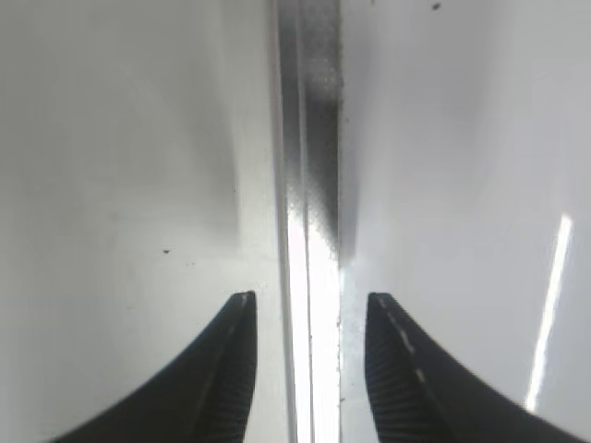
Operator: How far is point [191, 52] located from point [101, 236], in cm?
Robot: In the real scene, point [191, 52] and point [101, 236] are separated by 6.4 cm, point to point.
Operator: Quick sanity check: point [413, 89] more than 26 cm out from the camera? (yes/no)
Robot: no
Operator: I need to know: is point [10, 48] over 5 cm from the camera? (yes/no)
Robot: yes
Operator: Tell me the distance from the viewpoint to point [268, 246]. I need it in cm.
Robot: The distance between the lens and point [268, 246] is 15.0 cm.
